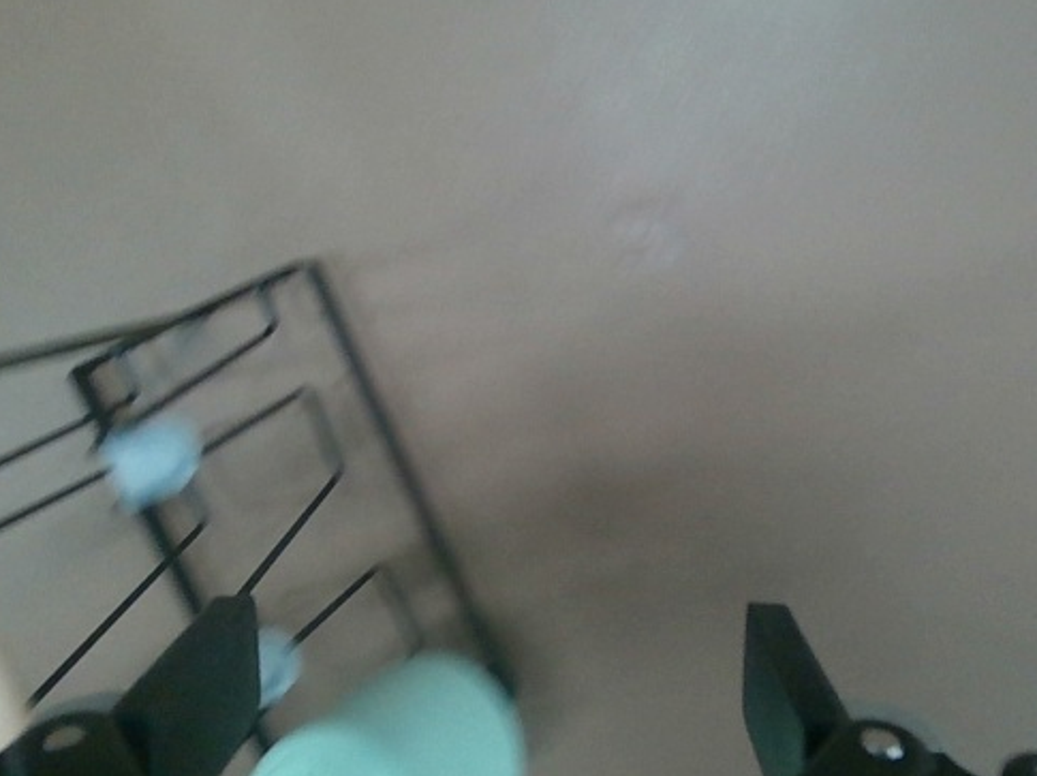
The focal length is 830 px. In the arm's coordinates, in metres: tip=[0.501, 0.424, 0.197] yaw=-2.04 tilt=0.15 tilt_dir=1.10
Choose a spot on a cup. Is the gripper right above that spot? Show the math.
Cup: pixel (396, 755)
Spot straight below the gripper: (604, 404)
Error right in the picture: about -0.062 m
Error up in the picture: about -0.102 m
Picture right, in the arm's axes = (cos(yaw), sin(yaw)) = (cos(-2.04), sin(-2.04)) = (-0.452, -0.892)
Picture up, in the arm's axes = (-sin(yaw), cos(yaw)) = (0.892, -0.452)
Move = error right * picture right + error up * picture up = -0.062 * (-0.452, -0.892) + (-0.102) * (0.892, -0.452) = (-0.063, 0.101) m
New position = tip + move = (0.501, 0.424) + (-0.063, 0.101) = (0.438, 0.525) m
Length of the move = sqrt((-0.063)^2 + 0.101^2) = 0.119 m
Lined up (within 0.02 m)? 0.119 >= 0.02, so no
